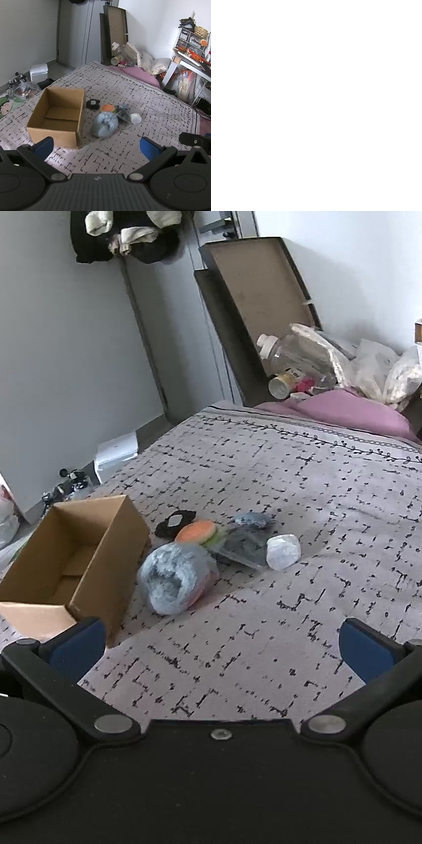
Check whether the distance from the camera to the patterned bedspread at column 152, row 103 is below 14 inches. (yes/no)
no
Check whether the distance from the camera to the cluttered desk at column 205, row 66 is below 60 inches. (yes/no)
yes
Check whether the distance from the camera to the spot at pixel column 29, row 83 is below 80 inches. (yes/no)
yes
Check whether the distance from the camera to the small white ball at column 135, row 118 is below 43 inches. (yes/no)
yes
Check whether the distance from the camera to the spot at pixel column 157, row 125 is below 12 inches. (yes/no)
no
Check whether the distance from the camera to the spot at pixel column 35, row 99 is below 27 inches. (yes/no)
yes
